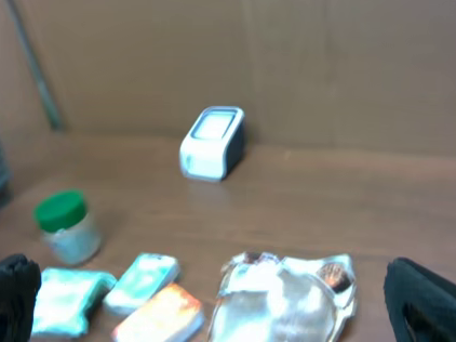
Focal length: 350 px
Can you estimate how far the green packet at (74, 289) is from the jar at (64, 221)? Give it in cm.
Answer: 9 centimeters
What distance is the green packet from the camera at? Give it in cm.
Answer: 39 centimeters
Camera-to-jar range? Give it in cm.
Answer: 44 centimeters
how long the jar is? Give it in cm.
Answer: 10 centimeters
